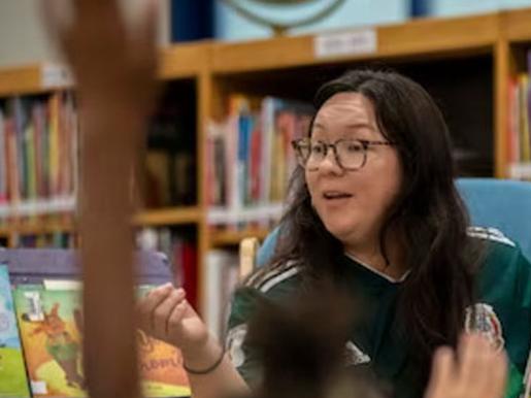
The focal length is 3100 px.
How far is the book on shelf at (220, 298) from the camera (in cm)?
891.7
